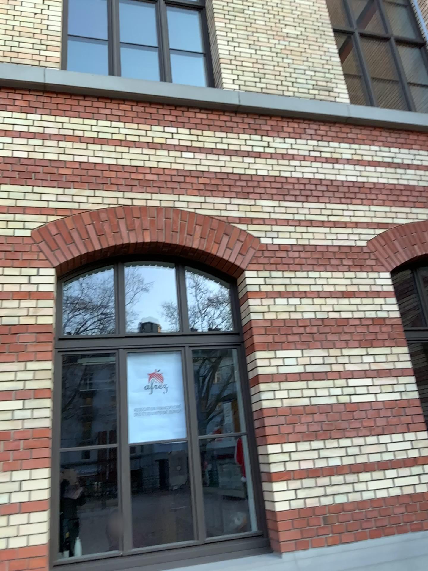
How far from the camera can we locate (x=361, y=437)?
4.11 meters

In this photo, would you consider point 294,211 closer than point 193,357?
No

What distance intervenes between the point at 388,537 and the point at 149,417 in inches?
85.9

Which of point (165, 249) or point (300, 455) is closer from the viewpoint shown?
point (300, 455)

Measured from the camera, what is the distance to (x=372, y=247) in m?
4.82

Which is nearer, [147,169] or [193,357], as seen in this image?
[193,357]

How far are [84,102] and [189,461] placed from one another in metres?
3.50

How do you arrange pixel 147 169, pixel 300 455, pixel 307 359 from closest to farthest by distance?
pixel 300 455
pixel 307 359
pixel 147 169

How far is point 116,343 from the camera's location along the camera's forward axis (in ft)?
13.4

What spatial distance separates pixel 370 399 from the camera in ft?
14.0

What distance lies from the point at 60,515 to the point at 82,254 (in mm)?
2039

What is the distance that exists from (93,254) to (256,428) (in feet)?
6.76

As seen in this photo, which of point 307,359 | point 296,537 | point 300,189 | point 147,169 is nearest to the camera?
point 296,537

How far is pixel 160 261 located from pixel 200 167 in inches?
41.3

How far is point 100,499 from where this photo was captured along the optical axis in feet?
12.3

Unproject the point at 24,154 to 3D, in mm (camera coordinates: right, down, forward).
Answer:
(-1704, -1134, 4281)

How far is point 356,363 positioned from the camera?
4344mm

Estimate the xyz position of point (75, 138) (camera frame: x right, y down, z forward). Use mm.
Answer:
(-1297, -1334, 4477)

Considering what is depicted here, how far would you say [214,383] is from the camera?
14.0 ft

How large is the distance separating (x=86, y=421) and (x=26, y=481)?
644 mm

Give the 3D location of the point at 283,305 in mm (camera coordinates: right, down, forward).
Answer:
(648, 241, 4379)

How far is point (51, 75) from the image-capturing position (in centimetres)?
462

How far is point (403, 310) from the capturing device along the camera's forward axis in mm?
4602
